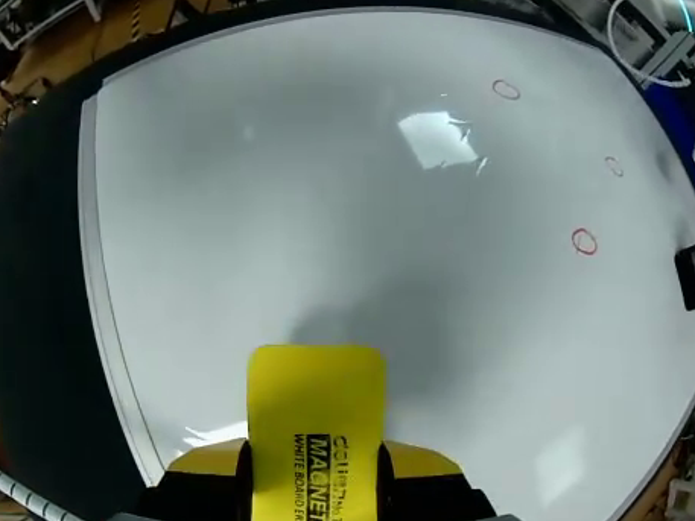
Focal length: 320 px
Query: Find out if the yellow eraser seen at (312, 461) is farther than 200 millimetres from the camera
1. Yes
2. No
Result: 2
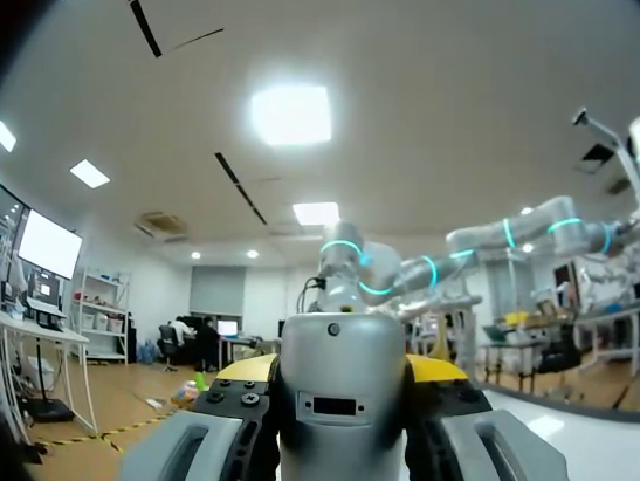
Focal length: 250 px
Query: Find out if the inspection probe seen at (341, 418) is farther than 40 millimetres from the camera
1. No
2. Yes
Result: 2
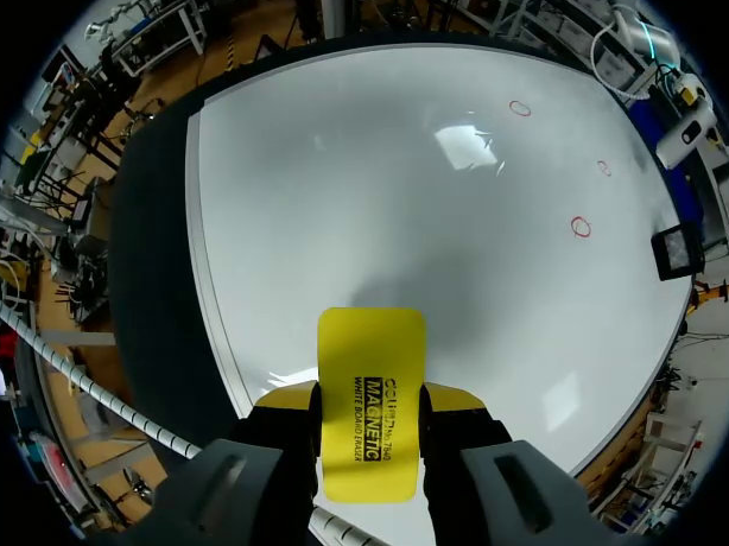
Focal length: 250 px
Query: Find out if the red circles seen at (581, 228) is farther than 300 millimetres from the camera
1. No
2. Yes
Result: 1
